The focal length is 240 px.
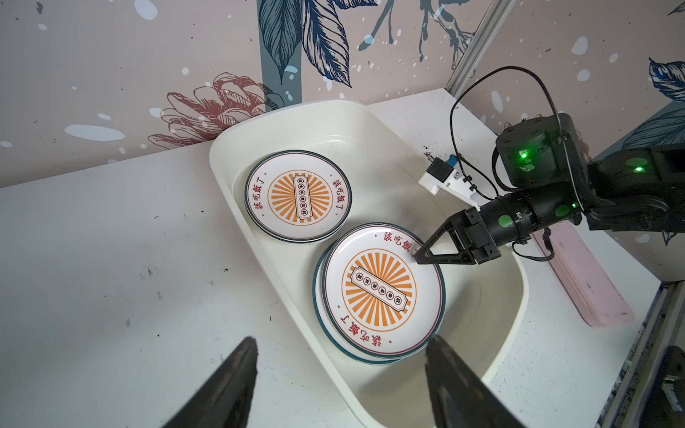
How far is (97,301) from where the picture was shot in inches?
11.98

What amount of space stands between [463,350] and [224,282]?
0.352 m

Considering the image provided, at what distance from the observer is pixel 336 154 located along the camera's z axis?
1.733 feet

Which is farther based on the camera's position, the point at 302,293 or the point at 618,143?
the point at 618,143

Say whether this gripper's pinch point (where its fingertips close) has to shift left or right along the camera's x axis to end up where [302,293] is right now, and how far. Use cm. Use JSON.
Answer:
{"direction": "left", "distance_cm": 5.7}

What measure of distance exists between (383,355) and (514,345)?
0.235m

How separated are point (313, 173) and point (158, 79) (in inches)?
10.97

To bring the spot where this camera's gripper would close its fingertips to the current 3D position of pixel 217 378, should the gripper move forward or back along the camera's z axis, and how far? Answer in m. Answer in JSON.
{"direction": "back", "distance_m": 0.023}

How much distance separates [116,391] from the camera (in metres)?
0.264

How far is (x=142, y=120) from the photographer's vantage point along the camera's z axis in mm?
407

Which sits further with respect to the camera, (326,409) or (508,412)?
(326,409)

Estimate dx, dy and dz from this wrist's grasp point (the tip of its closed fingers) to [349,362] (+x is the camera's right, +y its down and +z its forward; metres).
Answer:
(0.012, 0.140, 0.227)

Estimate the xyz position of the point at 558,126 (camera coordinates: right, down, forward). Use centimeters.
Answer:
(21.9, -7.8, 24.3)

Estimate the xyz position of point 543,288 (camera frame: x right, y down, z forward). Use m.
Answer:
(0.383, 0.140, 0.455)

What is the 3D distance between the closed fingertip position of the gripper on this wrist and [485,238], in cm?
27.0

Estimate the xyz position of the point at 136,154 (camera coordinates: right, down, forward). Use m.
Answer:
(-0.372, -0.091, 0.438)

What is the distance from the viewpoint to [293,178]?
1.444 ft

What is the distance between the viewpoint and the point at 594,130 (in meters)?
0.579

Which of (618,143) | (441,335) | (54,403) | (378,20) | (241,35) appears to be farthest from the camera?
(618,143)

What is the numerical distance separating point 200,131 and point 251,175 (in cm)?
16.6

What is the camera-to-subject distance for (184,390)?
0.908 ft

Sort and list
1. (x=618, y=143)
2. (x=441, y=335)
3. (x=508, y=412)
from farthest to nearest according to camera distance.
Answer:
(x=618, y=143)
(x=441, y=335)
(x=508, y=412)

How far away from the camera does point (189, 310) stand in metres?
0.319

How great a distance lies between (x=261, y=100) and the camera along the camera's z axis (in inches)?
19.75

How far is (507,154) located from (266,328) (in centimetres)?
36.3

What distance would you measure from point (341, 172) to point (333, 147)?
106 millimetres

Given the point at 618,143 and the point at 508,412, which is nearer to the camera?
the point at 508,412
